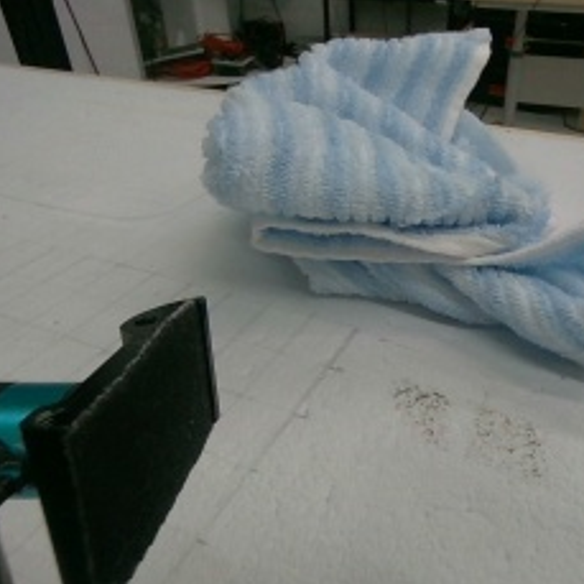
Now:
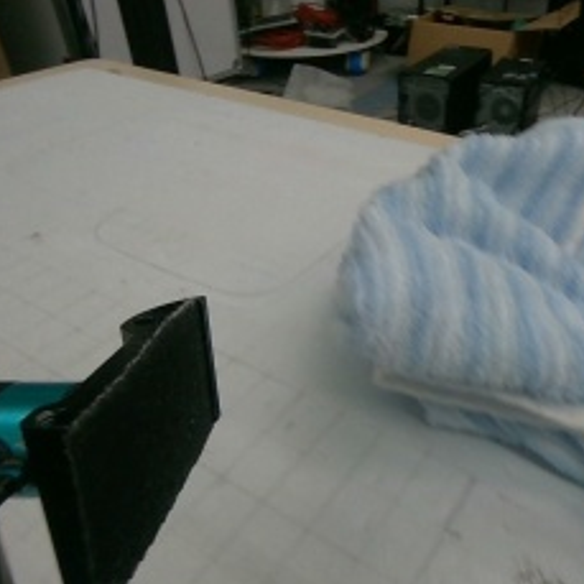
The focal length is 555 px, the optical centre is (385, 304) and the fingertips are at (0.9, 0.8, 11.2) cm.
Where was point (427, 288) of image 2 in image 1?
[289, 131]
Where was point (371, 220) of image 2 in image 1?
[238, 96]
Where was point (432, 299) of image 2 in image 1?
[294, 140]
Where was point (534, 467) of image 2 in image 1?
[415, 318]
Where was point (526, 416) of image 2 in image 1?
[392, 252]
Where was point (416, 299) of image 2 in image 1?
[278, 139]
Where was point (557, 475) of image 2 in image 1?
[435, 320]
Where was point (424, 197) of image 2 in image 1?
[291, 81]
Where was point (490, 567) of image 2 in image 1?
[370, 388]
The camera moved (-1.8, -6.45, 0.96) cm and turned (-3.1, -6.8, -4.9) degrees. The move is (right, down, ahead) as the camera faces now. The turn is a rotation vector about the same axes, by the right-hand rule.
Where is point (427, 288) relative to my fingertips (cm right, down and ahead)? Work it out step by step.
In image 1: (289, 131)
Lens distortion: small
With the camera's turn undone = (289, 131) rotated by (3.1, 6.8, 4.9) degrees = (371, 95)
Shift in y = 95 - 288 = -193 px
Pixels from centre = 95 - 304 = -209 px
Depth = (focal length * move down - pixels from centre * move ahead) / shift = (555 * (-6.45) - (-209) * 0.96) / (-193) = (-3579.75 - (-200.64)) / (-193) = -3379.11 / (-193) = 17.5 cm
Right of the camera = (x - centre x) * depth / focal length = (427 - 385) * 17.5 / 555 = 1.3 cm
Down from the camera = (y - centre y) * depth / focal length = (288 - 304) * 17.5 / 555 = -0.5 cm
Offset = (right, down, depth) - fingertips = (1.3, -0.5, 17.5) - (0.9, 0.8, 11.2) = (0.4, -1.3, 6.3) cm
Between the fingers? no
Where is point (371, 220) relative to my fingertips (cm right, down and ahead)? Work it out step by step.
In image 1: (238, 96)
Lens distortion: small
With the camera's turn undone = (238, 96) rotated by (3.1, 6.8, 4.9) degrees = (324, 57)
Shift in y = 57 - 220 = -163 px
Pixels from centre = 57 - 304 = -247 px
Depth = (focal length * move down - pixels from centre * move ahead) / shift = (555 * (-6.45) - (-247) * 0.96) / (-163) = (-3579.75 - (-237.12)) / (-163) = -3342.63 / (-163) = 20.5 cm
Right of the camera = (x - centre x) * depth / focal length = (371 - 385) * 20.5 / 555 = -0.5 cm
Down from the camera = (y - centre y) * depth / focal length = (220 - 304) * 20.5 / 555 = -3.1 cm
Offset = (right, down, depth) - fingertips = (-0.5, -3.1, 20.5) - (0.9, 0.8, 11.2) = (-1.4, -3.9, 9.3) cm
Between the fingers? no
